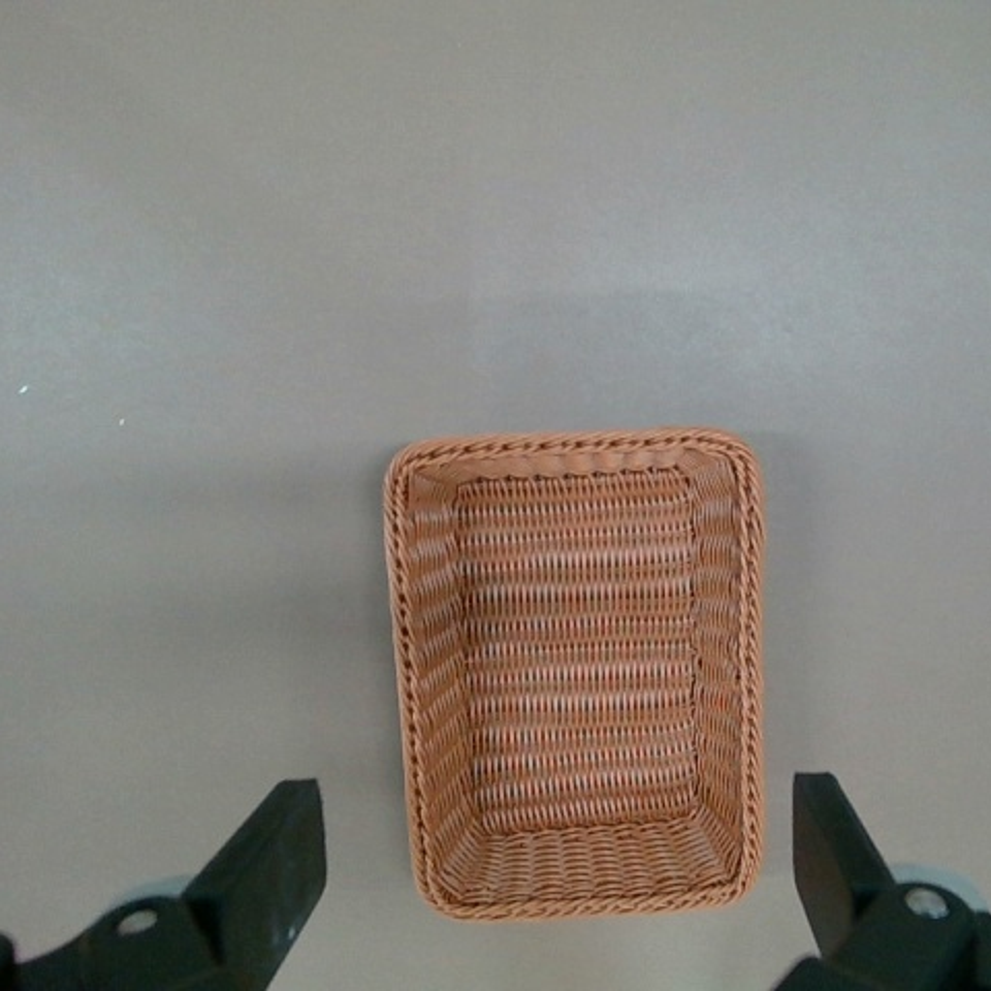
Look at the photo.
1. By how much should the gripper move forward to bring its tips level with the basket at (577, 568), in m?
0.411 meters
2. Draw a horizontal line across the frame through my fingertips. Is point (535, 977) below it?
yes
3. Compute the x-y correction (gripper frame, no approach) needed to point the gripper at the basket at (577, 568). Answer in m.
left 0.010 meters / down 0.038 meters
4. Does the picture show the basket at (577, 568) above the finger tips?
yes
